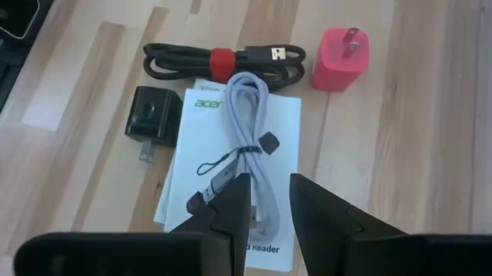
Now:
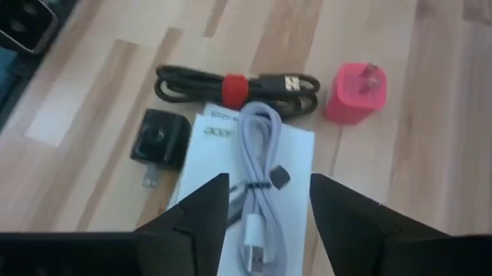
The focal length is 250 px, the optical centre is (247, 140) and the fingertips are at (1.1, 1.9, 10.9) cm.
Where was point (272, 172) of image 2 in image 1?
[262, 139]
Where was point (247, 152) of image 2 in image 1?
[237, 120]
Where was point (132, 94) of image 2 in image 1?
[123, 74]
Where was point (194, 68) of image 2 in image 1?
[182, 45]
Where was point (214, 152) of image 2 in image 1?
[205, 124]
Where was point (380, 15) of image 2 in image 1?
out of view
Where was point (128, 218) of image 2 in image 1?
[129, 193]
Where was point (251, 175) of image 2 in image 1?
[241, 141]
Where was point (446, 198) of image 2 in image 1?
[431, 158]
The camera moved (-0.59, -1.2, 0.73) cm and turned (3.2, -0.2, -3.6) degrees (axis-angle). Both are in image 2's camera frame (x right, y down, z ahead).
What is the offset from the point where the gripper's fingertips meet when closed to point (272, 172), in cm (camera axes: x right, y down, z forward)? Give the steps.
Match in image 1: (262, 139)
Lens distortion: small
Without the rotation = (262, 139) rotated by (-3.2, 0.2, 3.6) degrees = (262, 154)
Parallax in y = 154 - 172 = -18 px
Pixels from centre = 154 - 140 = 14 px
Depth = (focal length * move down - pixels from centre * move ahead) / parallax = (250 * (-1.2) - 14 * 0.73) / (-18) = (-300 - 10.22) / (-18) = -310.22 / (-18) = 17.2 cm
Right of the camera = (x - centre x) * depth / focal length = (272 - 247) * 17.2 / 250 = 1.7 cm
Down from the camera = (y - centre y) * depth / focal length = (172 - 140) * 17.2 / 250 = 2.2 cm
From the fingertips = (right, down, depth) - fingertips = (1.7, 2.2, 17.2) - (1.1, 1.9, 10.9) = (0.6, 0.3, 6.3) cm
Between the fingers? no
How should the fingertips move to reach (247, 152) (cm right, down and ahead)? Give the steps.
Match in image 1: (237, 120)
Lens distortion: small
Without the rotation = (237, 120) rotated by (-3.2, 0.2, 3.6) degrees = (239, 133)
Parallax in y = 133 - 152 = -19 px
Pixels from centre = 133 - 140 = -7 px
Depth = (focal length * move down - pixels from centre * move ahead) / parallax = (250 * (-1.2) - (-7) * 0.73) / (-19) = (-300 - (-5.11)) / (-19) = -294.89 / (-19) = 15.5 cm
Right of the camera = (x - centre x) * depth / focal length = (247 - 247) * 15.5 / 250 = 0.0 cm
Down from the camera = (y - centre y) * depth / focal length = (152 - 140) * 15.5 / 250 = 0.7 cm
From the fingertips = (right, down, depth) - fingertips = (0.0, 0.7, 15.5) - (1.1, 1.9, 10.9) = (-1.1, -1.2, 4.6) cm
Between the fingers? no
